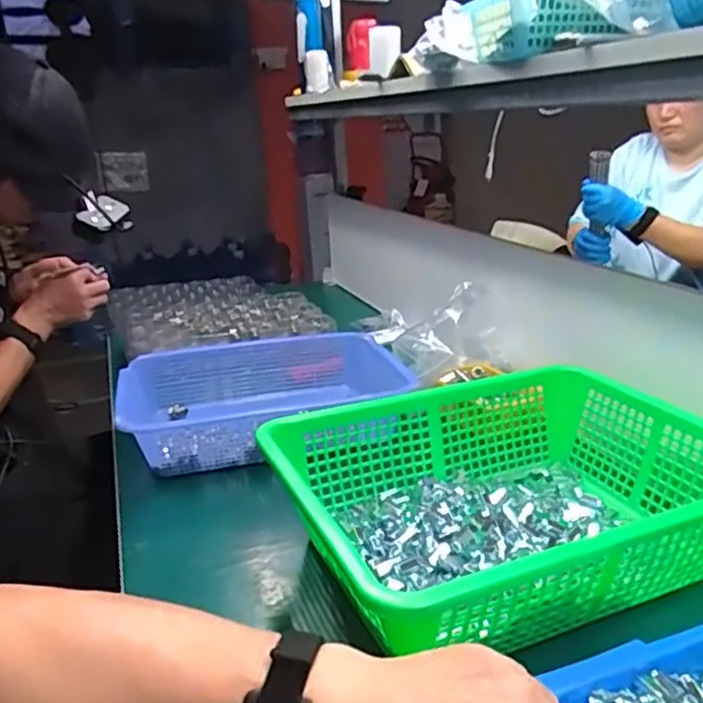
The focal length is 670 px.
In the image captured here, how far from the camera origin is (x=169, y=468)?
774mm

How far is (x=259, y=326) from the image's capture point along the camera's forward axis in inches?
45.69

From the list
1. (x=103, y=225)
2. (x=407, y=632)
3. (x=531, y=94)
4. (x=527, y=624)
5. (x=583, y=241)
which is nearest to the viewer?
(x=407, y=632)

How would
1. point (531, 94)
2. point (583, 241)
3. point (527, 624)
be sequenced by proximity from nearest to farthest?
point (527, 624) → point (531, 94) → point (583, 241)

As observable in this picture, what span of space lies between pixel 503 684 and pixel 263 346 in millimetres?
717

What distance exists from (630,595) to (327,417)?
0.314 metres

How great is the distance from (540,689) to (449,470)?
36.6cm

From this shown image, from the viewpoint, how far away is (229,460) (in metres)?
0.788

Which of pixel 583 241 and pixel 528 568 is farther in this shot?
pixel 583 241

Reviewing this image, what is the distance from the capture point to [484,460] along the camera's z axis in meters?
0.742

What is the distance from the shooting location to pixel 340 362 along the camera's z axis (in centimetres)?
103.8

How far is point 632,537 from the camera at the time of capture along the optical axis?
18.17 inches

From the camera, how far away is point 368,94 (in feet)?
3.784

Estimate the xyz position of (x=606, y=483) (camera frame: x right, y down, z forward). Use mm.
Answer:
(275, 143, 709)

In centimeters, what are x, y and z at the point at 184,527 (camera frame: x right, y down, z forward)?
(-17.3, 18.3, 68.5)

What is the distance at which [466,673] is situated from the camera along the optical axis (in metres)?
0.349

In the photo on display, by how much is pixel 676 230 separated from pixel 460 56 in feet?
2.565

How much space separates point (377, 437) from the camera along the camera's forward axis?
691 millimetres

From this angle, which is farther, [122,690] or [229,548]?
[229,548]

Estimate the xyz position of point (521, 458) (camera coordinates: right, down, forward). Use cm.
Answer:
(19.6, 12.3, 75.9)

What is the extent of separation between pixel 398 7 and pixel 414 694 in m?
1.834

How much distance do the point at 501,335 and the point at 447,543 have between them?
0.464m
